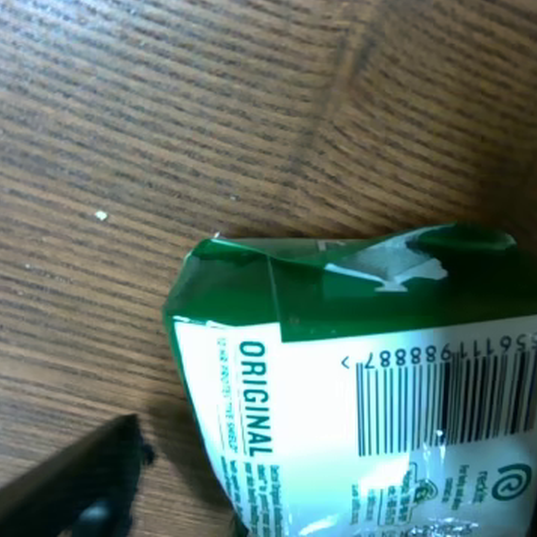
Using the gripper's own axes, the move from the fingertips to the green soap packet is 0.01 m to the right, 0.04 m up and 0.02 m back.
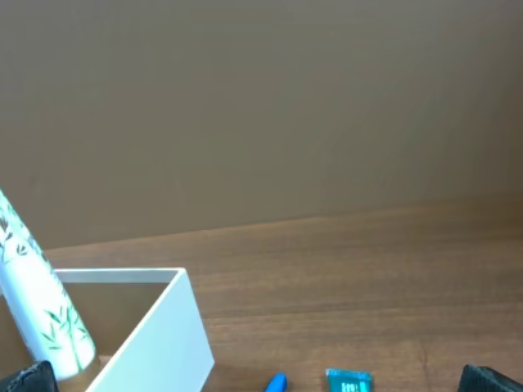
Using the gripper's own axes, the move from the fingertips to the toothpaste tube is 0.06 m to the right, 0.17 m down and 0.17 m forward.
